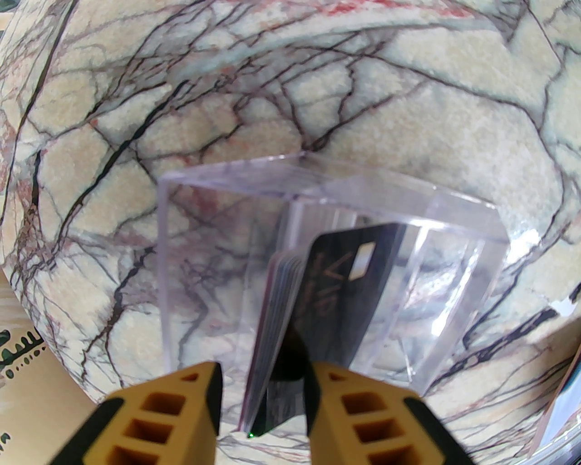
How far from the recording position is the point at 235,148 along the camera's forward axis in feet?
0.428

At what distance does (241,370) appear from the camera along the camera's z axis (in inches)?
6.85

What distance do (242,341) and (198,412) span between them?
0.108 meters

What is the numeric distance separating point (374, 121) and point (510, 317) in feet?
0.415

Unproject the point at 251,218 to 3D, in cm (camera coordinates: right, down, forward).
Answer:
(-0.6, -0.2, 13.9)

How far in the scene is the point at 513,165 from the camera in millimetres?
93

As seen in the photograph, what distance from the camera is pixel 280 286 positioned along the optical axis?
6.9cm

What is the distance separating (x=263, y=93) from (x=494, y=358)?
190 millimetres

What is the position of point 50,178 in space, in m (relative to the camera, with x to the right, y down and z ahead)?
(-0.157, -0.033, 0.178)

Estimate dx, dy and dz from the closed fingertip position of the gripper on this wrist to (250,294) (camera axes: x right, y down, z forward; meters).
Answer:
(-0.002, -0.009, 0.061)

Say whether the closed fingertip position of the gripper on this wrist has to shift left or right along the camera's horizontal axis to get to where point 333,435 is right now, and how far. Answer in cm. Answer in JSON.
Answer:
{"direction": "right", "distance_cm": 2.0}

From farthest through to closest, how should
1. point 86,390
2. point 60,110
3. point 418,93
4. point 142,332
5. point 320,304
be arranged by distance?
point 86,390, point 142,332, point 60,110, point 418,93, point 320,304

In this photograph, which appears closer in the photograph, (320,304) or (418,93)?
(320,304)

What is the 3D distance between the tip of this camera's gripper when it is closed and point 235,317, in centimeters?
7.0

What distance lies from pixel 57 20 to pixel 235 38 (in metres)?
0.155

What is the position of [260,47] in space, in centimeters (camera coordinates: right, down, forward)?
(-0.1, -7.4, 11.2)

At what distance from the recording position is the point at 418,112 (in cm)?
10.2

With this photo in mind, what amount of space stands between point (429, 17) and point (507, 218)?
9.3 cm

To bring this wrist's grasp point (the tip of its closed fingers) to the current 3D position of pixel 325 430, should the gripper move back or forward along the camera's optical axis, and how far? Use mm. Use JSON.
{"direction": "back", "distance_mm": 32}

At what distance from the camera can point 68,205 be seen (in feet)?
0.587

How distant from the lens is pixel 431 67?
0.094 metres

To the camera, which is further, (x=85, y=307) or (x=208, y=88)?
(x=85, y=307)

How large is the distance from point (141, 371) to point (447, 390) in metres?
0.230

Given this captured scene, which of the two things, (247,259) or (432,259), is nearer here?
(432,259)

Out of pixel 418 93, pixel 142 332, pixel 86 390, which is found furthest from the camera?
pixel 86 390

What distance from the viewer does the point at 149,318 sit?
0.606 feet

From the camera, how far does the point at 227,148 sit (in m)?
0.131
